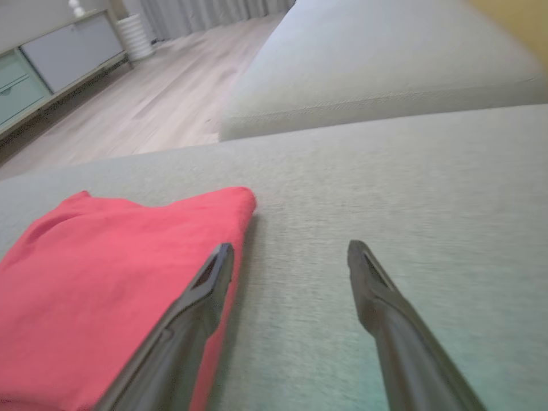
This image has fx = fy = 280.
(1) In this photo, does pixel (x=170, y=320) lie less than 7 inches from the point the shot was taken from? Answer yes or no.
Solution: Yes.
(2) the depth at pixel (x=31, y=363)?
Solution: Estimated at 5.4 inches.
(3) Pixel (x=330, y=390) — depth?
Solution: I'd say 4.8 inches.
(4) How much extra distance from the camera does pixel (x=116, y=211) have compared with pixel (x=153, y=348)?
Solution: Around 5.5 inches deeper.
